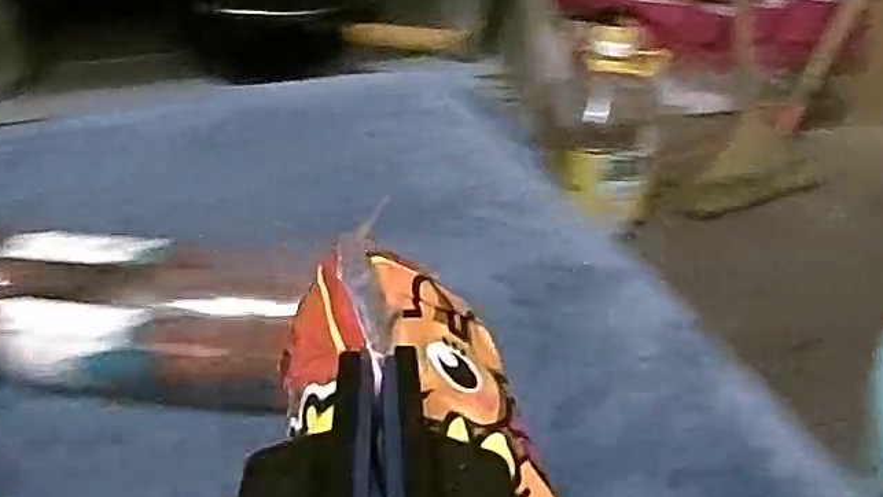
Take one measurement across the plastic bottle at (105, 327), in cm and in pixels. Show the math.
Real size ≈ 6.0 cm
Endpoints: (101, 399), (112, 234)
Size in the image = √((112 - 101)² + (399 - 234)²) = 165 px
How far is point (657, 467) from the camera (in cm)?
26.8
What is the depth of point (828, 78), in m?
1.547
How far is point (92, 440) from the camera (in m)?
0.281
